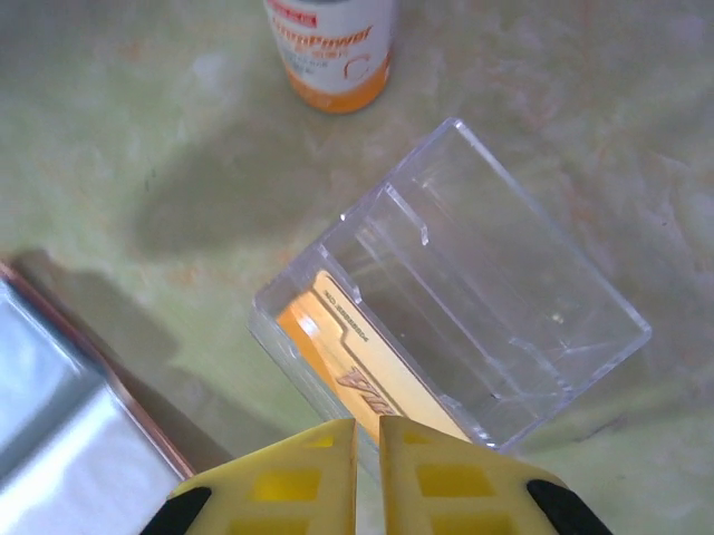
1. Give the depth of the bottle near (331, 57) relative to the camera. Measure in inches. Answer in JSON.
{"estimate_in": 7}
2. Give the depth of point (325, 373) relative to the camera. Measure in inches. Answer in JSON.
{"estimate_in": 7}
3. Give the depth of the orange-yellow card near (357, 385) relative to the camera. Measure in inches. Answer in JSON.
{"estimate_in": 7}
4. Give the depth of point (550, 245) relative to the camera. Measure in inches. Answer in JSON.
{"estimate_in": 8}
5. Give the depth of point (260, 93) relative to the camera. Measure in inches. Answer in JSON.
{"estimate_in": 9}
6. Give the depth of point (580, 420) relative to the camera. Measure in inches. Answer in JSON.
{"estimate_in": 8}
